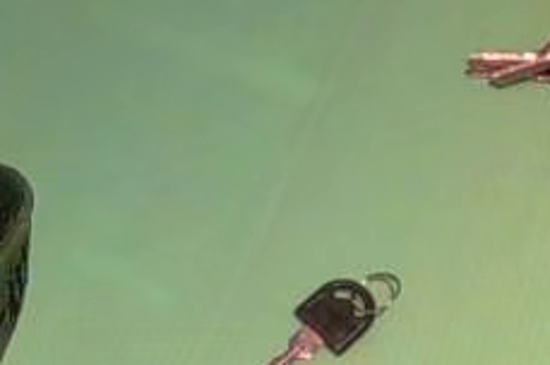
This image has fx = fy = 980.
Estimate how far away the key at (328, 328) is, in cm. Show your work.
Actual size: about 2.0 cm
Endpoints: (303, 300), (347, 349)
Apparent size = sqrt((347 - 303)^2 + (349 - 300)^2) = 66 px
Distance from the camera = focal length * actual size / apparent size = 980 * 2.0 / 66 = 29.7 cm
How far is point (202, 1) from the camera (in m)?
0.391
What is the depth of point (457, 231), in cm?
32.2
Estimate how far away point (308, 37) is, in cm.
37.8
